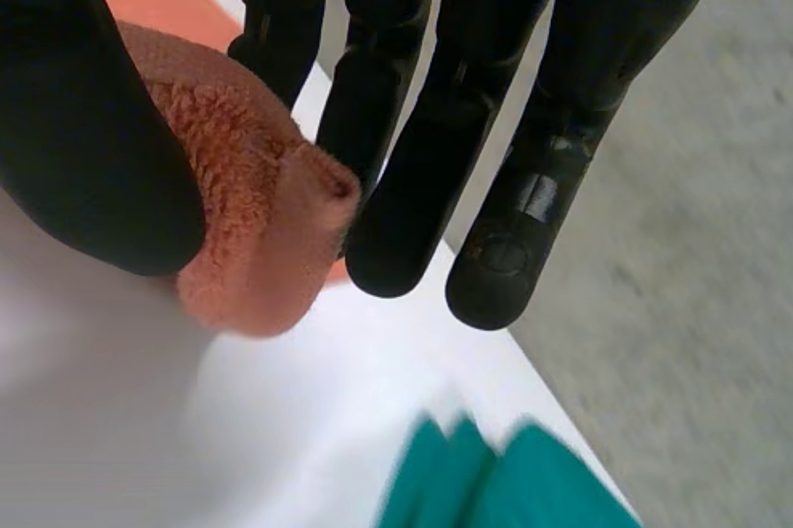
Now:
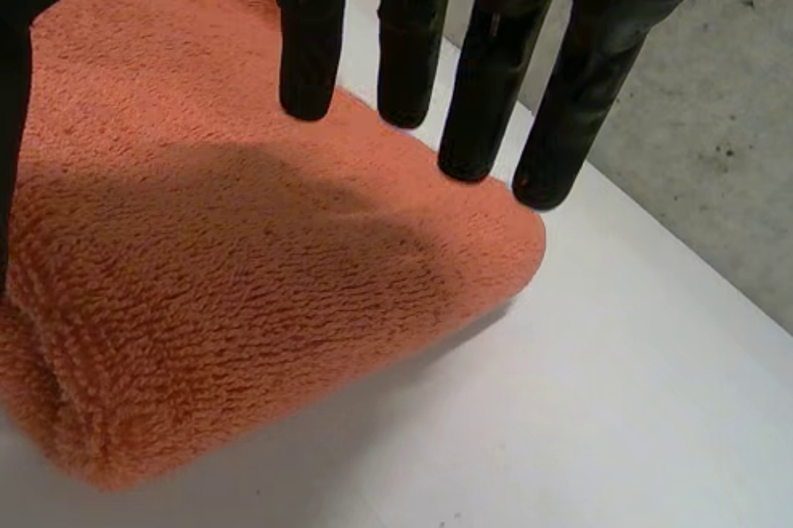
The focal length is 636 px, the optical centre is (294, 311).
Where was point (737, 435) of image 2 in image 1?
[303, 357]
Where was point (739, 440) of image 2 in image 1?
[302, 361]
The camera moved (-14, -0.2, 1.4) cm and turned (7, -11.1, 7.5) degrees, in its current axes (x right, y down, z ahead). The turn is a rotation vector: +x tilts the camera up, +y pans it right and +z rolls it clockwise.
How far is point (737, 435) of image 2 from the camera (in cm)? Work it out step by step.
In image 1: (303, 357)
Lens distortion: small
Without the rotation = (303, 357) rotated by (-7, 11.1, -7.5) degrees = (441, 428)
Parallax in x = 441 - 737 = -296 px
Pixels from centre = 441 - 294 = 147 px
Depth = (focal length × move right - pixels from centre × move ahead) / parallax = (636 × (-14) - 147 × 1.4) / (-296) = (-8904 - 205.8) / (-296) = -9109.8 / (-296) = 30.8 cm
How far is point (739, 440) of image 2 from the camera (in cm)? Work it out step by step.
In image 1: (302, 361)
Lens distortion: small
Without the rotation = (302, 361) rotated by (-7, 11.1, -7.5) degrees = (440, 433)
Parallax in x = 440 - 739 = -299 px
Pixels from centre = 440 - 294 = 146 px
Depth = (focal length × move right - pixels from centre × move ahead) / parallax = (636 × (-14) - 146 × 1.4) / (-299) = (-8904 - 204.4) / (-299) = -9108.4 / (-299) = 30.5 cm
